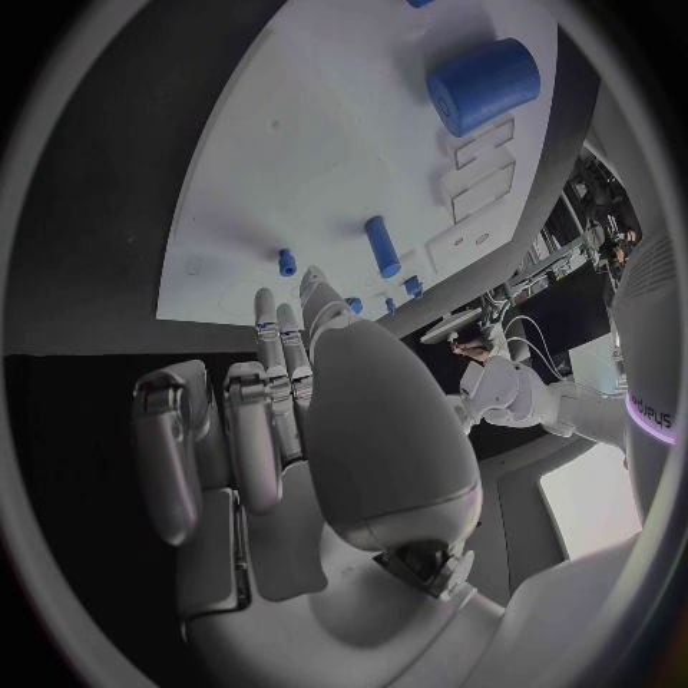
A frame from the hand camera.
Q1. I want the depth gap: how far behind pixel (x=340, y=182) is pixel (x=359, y=277)?
Options: 1.2 inches | 2.4 inches | 0.6 inches | 4.8 inches
A1. 4.8 inches

Q2. Tell me the distance from the viewpoint to pixel (x=376, y=191).
Options: 0.6 inches | 2.5 inches | 1.2 inches | 5.0 inches
A2. 5.0 inches

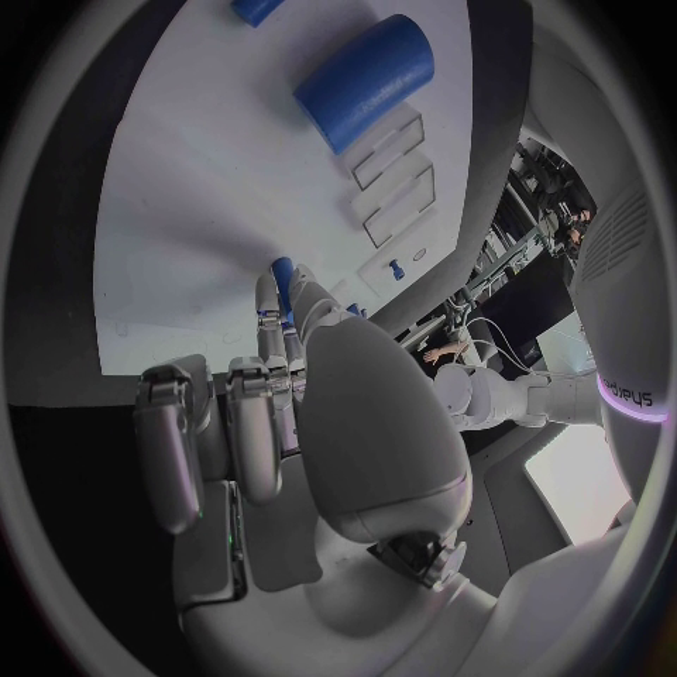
Q3. I want the depth gap: how far behind pixel (x=191, y=158) is pixel (x=388, y=216)?
Options: 8.4 inches | 3.1 inches | 13.8 inches | 5.1 inches
A3. 3.1 inches

Q4. Tell me the distance from the viewpoint to pixel (x=175, y=268).
Options: 2.4 inches | 3.8 inches
A4. 3.8 inches

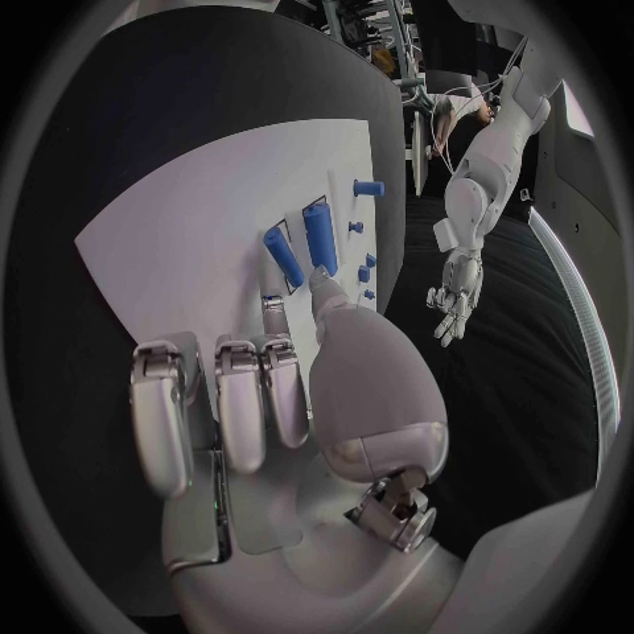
Q5. I want the depth gap: how far behind pixel (x=167, y=258) is pixel (x=309, y=337)?
Options: 3.6 inches | 5.5 inches | 2.4 inches | 1.5 inches
A5. 5.5 inches

Q6. Tell me the distance from the viewpoint to pixel (x=429, y=246).
Options: 11.5 inches | 55.5 inches | 25.3 inches
A6. 55.5 inches

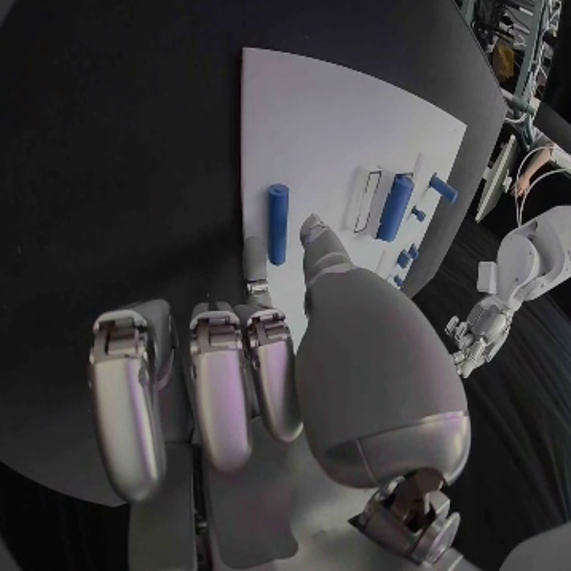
Q7. I want the depth gap: how far behind pixel (x=428, y=149) is pixel (x=397, y=279)?
Options: 5.8 inches | 12.7 inches
A7. 5.8 inches

Q8. Tell me the distance from the viewpoint to pixel (x=350, y=217).
Options: 4.2 inches | 8.4 inches
A8. 8.4 inches

